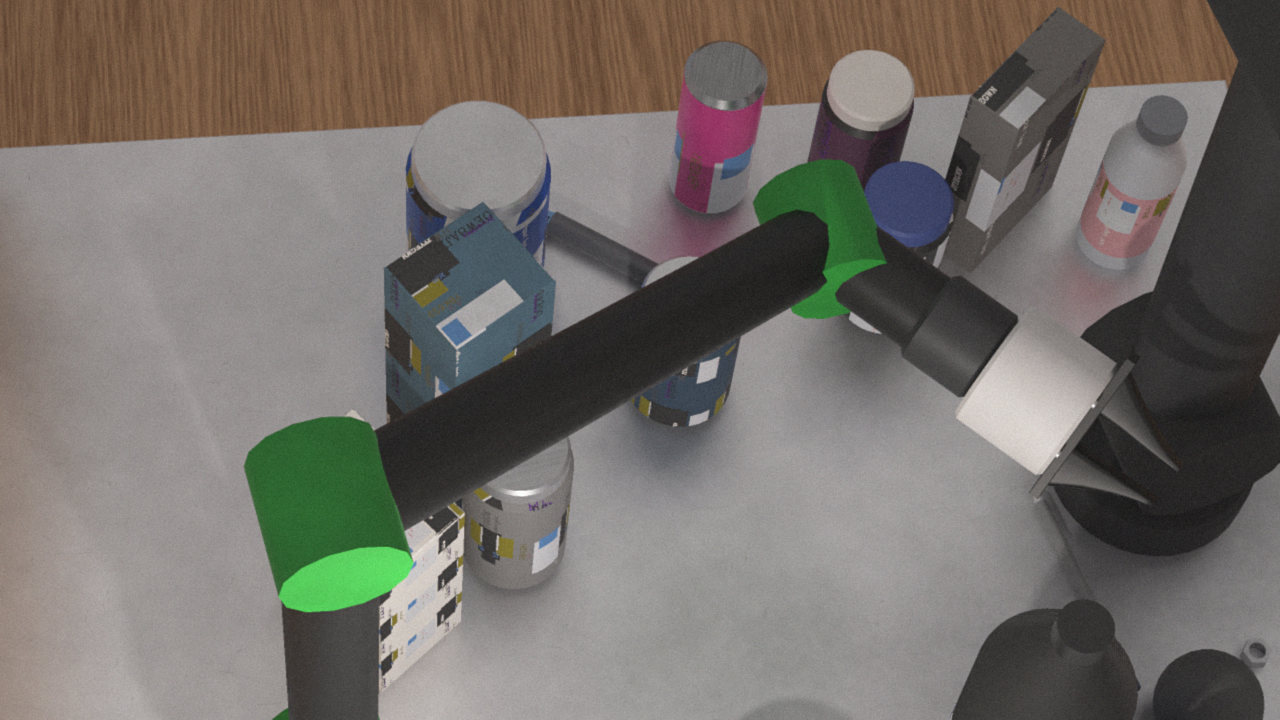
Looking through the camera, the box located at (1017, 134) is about 1.77 meters away.
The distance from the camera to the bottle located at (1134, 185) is 1.85 meters.
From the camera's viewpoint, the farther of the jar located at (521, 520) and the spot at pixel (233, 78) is the spot at pixel (233, 78).
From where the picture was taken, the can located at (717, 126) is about 1.83 meters away.
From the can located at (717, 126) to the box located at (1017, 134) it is 0.19 meters.
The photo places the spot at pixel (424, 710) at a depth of 1.75 meters.
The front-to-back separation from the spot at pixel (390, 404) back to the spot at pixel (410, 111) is 1.19 meters.
